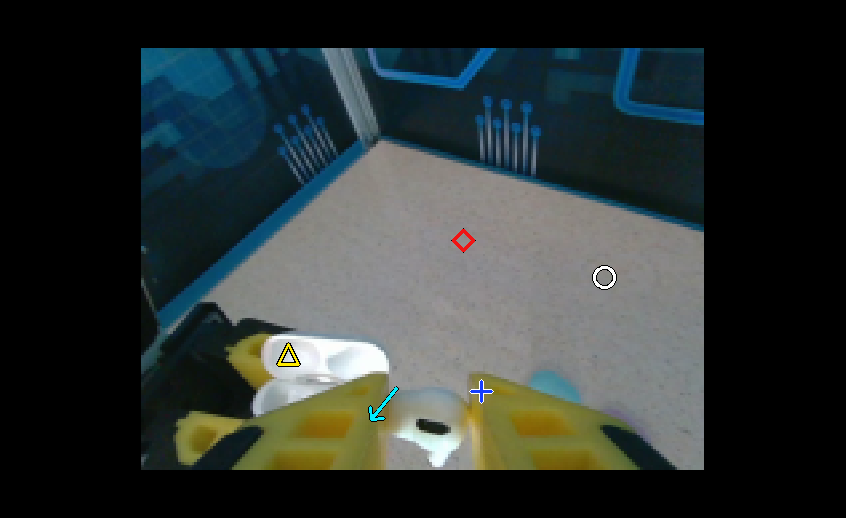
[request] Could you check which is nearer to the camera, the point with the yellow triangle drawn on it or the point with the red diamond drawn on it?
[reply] the point with the yellow triangle drawn on it
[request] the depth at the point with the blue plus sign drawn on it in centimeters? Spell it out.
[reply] eight centimetres
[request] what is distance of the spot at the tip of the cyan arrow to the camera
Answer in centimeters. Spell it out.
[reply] seven centimetres
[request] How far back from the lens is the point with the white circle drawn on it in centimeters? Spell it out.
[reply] forty-eight centimetres
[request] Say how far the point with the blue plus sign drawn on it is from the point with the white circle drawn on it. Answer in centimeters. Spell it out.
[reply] forty-seven centimetres
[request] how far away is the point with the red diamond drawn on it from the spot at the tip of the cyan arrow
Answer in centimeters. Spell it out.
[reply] fifty-two centimetres
